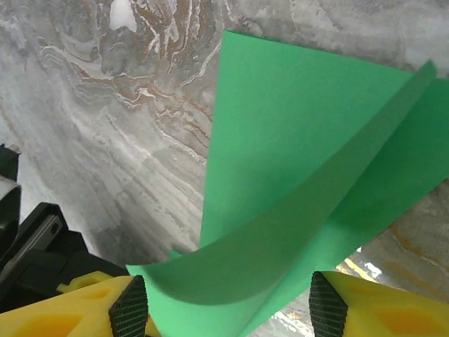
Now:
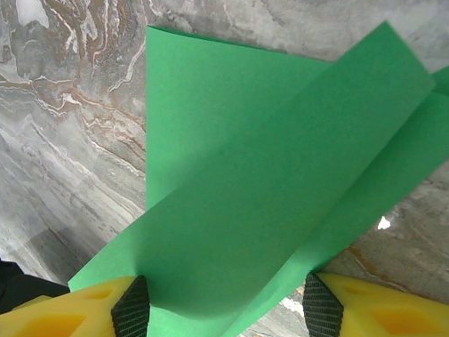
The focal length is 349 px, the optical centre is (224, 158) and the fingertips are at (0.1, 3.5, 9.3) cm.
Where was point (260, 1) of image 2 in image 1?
[323, 10]
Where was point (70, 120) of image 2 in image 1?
[143, 111]
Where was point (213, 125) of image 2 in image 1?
[270, 114]
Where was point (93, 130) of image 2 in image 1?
[163, 120]
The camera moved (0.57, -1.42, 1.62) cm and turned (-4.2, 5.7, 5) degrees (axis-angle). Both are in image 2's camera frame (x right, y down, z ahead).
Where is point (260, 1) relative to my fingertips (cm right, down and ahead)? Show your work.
Same point in image 1: (323, 10)
Lens distortion: small
Corrected for the turn = (323, 10) rotated by (4.2, -5.7, -5) degrees = (275, -24)
Disparity in y = -24 − 1 = -25 px
Pixels from centre = -24 − 158 = -182 px
Depth = (focal length × move down − pixels from centre × move ahead) / disparity = (349 × (-1.42) − (-182) × 1.62) / (-25) = (-495.58 − (-294.84)) / (-25) = -200.74 / (-25) = 8.0 cm
Right of the camera = (x − centre x) × depth / focal length = (260 − 224) × 8.0 / 349 = 0.8 cm
Down from the camera = (y − centre y) × depth / focal length = (1 − 158) × 8.0 / 349 = -3.6 cm
Offset = (right, down, depth) − fingertips = (0.8, -3.6, 8.0) − (0.1, 3.5, 9.3) = (0.7, -7.1, -1.3) cm
Between the fingers? no
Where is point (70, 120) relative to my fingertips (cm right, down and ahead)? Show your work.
Same point in image 1: (143, 111)
Lens distortion: small
Corrected for the turn = (143, 111) rotated by (4.2, -5.7, -5) degrees = (99, 92)
Disparity in x = 99 − 70 = 29 px
Pixels from centre = 99 − 224 = -125 px
Depth = (focal length × move right − pixels from centre × move ahead) / disparity = (349 × 0.57 − (-125) × 1.62) / 29 = (198.93 − (-202.5)) / 29 = 401.43 / 29 = 13.8 cm
Right of the camera = (x − centre x) × depth / focal length = (70 − 224) × 13.8 / 349 = -6.1 cm
Down from the camera = (y − centre y) × depth / focal length = (120 − 158) × 13.8 / 349 = -1.5 cm
Offset = (right, down, depth) − fingertips = (-6.1, -1.5, 13.8) − (0.1, 3.5, 9.3) = (-6.2, -5.0, 4.5) cm
Between the fingers? no
